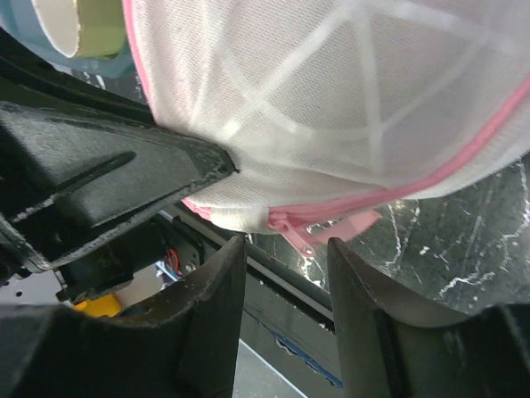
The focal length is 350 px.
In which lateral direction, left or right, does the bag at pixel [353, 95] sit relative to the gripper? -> right
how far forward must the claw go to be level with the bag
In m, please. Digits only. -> 0.018
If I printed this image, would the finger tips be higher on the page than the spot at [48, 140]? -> no
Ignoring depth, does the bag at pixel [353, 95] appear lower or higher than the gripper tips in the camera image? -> higher
